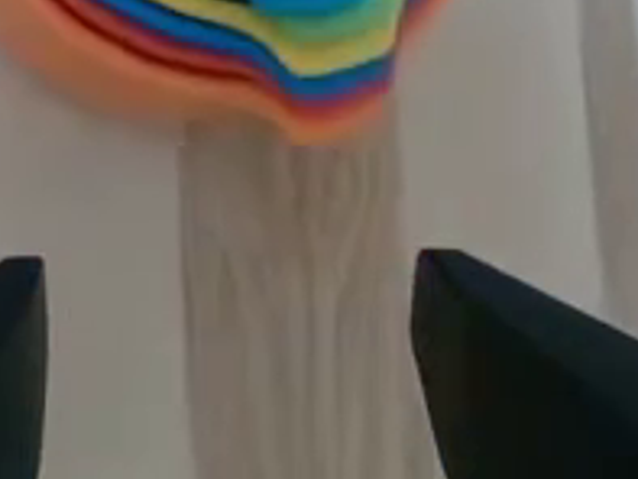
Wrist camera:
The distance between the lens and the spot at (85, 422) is 19 centimeters.
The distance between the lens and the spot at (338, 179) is 22 centimeters.
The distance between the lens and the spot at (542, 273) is 24 centimeters.
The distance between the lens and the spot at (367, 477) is 22 centimeters.
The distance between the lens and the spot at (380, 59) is 16 centimeters.
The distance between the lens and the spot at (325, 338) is 22 centimeters.
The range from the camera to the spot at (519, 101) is 24 centimeters.
